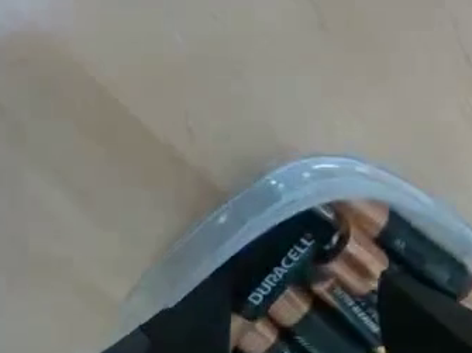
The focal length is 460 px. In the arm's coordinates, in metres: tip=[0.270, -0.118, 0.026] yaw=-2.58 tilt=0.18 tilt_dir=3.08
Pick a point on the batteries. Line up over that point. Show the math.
Batteries: at (297, 321)
Going straight down, the gripper lands at: (304, 258)
Offset right in the picture ≈ -0.002 m
Offset up in the picture ≈ -0.019 m
Picture right, in the arm's axes = (cos(yaw), sin(yaw)) = (cos(-2.58), sin(-2.58)) = (-0.846, -0.533)
Picture up, in the arm's axes = (-sin(yaw), cos(yaw)) = (0.533, -0.846)
Move = offset right * picture right + offset up * picture up = -0.002 * (-0.846, -0.533) + (-0.019) * (0.533, -0.846) = (-0.008, 0.017) m
New position = tip + move = (0.270, -0.118) + (-0.008, 0.017) = (0.262, -0.101) m
Distance to move = sqrt((-0.008)^2 + 0.017^2) = 0.019 m
Lined up to begin with (within 0.02 m)? 0.019 < 0.02, so yes
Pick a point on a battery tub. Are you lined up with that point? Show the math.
Battery tub: at (417, 196)
Going straight down, the gripper lands at: (304, 258)
Offset right in the picture ≈ 0.037 m
Offset up in the picture ≈ 0.010 m
Picture right, in the arm's axes = (cos(yaw), sin(yaw)) = (cos(-2.58), sin(-2.58)) = (-0.846, -0.533)
Picture up, in the arm's axes = (-sin(yaw), cos(yaw)) = (0.533, -0.846)
Move = offset right * picture right + offset up * picture up = 0.037 * (-0.846, -0.533) + 0.010 * (0.533, -0.846) = (-0.026, -0.028) m
New position = tip + move = (0.270, -0.118) + (-0.026, -0.028) = (0.244, -0.146) m
Distance to move = sqrt((-0.026)^2 + (-0.028)^2) = 0.038 m
Lined up (within 0.02 m)? 0.038 >= 0.02, so no
